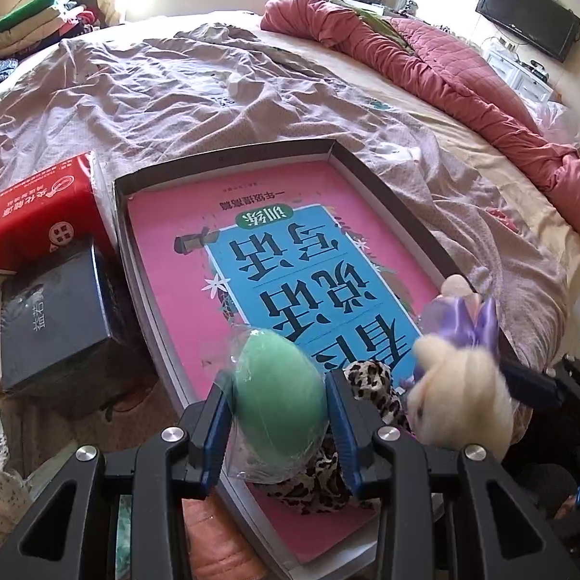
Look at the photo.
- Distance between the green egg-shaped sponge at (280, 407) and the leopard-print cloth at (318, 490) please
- 6.7 centimetres
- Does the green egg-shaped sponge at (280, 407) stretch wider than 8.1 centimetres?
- no
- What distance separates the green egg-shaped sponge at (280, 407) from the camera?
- 9.9 centimetres
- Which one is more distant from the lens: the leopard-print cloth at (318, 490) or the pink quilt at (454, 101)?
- the pink quilt
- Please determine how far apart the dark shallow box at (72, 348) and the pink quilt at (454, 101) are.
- 82.9 centimetres
